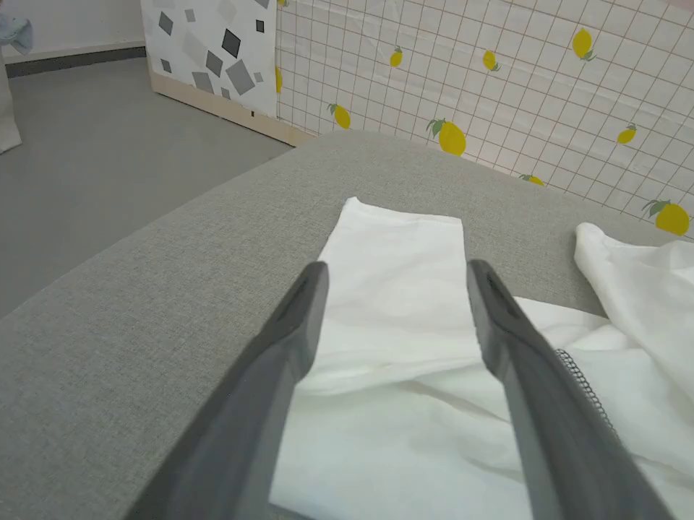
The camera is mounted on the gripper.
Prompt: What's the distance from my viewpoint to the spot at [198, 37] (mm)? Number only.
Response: 1113

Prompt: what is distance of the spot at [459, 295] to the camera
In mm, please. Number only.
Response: 242

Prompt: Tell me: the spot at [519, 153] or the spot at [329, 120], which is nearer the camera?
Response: spot at [519, 153]

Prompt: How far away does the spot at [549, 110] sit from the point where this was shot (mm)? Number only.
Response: 775

